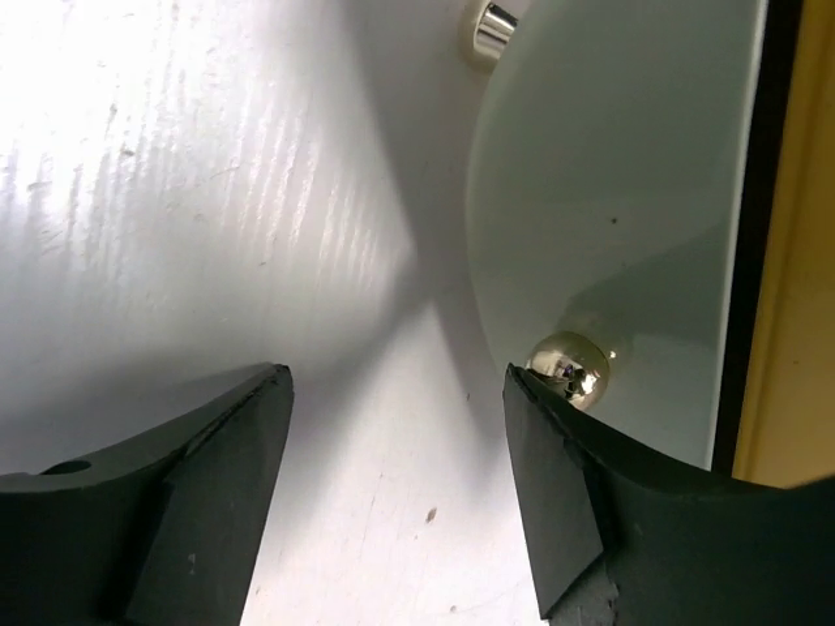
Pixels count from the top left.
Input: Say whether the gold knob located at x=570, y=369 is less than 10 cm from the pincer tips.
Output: yes
